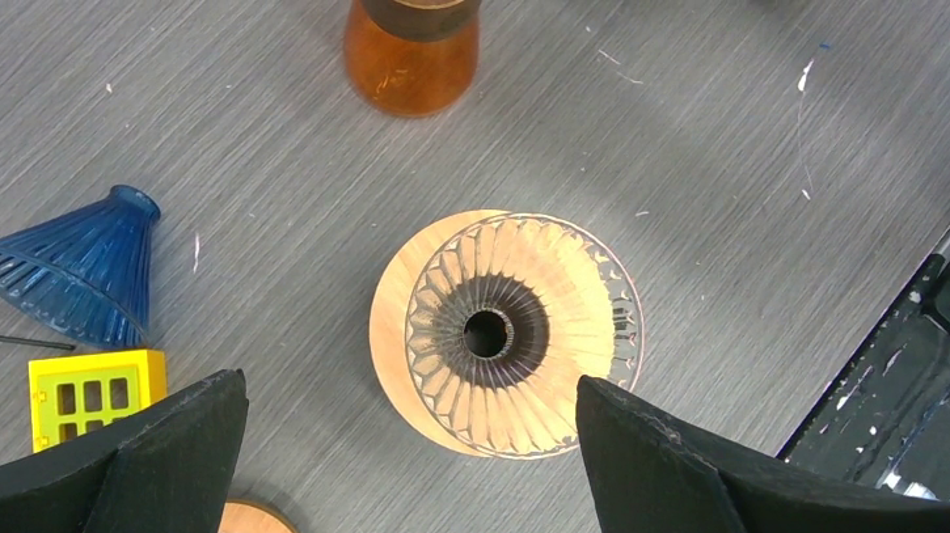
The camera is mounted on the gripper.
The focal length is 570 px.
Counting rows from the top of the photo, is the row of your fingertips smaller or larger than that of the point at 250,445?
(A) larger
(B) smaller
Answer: B
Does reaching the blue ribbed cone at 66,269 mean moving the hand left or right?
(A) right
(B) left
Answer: B
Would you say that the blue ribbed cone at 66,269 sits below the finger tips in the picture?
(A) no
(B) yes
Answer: A
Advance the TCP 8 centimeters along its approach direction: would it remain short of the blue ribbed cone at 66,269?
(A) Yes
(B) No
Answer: A
